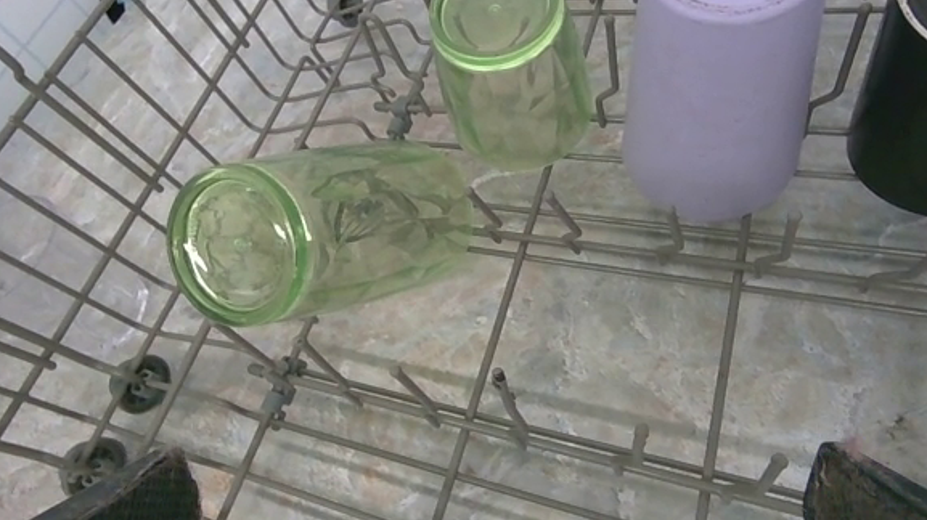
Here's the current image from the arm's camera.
Operator: In the camera's view, shifting the gripper which way, right or left, would narrow the sideways gap to the black mug?
Robot: right
Operator: Sweeping your eyes across the image from right to left, which do you reach first, the green cup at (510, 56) or the black mug?
Robot: the black mug
